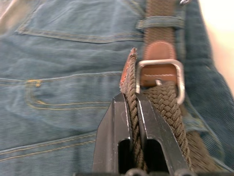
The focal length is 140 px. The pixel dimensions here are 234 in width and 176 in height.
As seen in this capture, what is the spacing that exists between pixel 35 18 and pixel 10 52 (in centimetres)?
7.1

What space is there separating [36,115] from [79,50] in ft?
0.30

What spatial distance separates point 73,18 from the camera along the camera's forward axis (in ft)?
0.71

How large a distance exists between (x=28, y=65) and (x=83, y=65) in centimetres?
7.6

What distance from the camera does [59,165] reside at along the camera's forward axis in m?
0.13

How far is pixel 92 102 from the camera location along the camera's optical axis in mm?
142

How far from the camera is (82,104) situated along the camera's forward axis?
14.3 cm

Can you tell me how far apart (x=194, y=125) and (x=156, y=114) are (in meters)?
0.04

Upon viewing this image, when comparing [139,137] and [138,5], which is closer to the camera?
[139,137]

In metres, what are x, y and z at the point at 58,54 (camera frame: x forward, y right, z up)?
(0.186, -0.075, 0.043)

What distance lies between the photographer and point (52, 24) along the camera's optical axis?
0.710ft

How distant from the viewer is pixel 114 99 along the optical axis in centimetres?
7.7

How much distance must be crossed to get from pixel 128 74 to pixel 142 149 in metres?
0.05

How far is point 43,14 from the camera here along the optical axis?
231 mm

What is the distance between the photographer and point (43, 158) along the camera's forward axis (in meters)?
0.13

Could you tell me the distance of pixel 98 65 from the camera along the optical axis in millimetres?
164

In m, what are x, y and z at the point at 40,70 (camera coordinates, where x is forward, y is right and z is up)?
(0.178, -0.093, 0.021)

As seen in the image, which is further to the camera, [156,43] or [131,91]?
[156,43]

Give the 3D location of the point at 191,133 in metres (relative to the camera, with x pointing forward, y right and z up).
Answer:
(0.092, 0.048, -0.029)

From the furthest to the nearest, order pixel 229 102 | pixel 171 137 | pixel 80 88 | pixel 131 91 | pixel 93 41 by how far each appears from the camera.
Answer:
pixel 93 41, pixel 80 88, pixel 229 102, pixel 131 91, pixel 171 137

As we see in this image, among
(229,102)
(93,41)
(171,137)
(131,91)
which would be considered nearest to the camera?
(171,137)

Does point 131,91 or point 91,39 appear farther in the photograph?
point 91,39

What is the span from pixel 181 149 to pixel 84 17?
213mm
